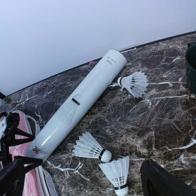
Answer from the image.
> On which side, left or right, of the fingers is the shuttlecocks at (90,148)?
right
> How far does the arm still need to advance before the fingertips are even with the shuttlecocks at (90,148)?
~15.1 centimeters
